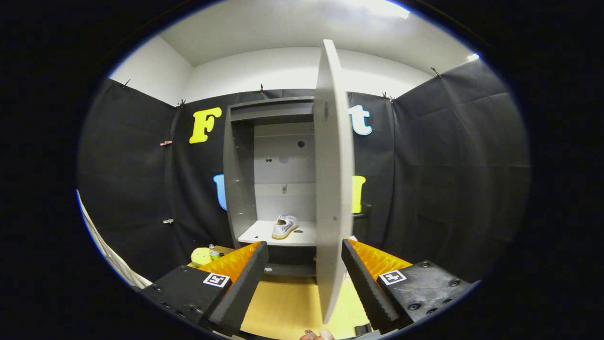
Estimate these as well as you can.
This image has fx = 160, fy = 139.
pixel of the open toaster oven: no open toaster oven visible
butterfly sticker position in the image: no butterfly sticker in this image
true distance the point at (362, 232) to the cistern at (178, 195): cistern not visible
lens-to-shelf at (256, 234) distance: 637 millimeters
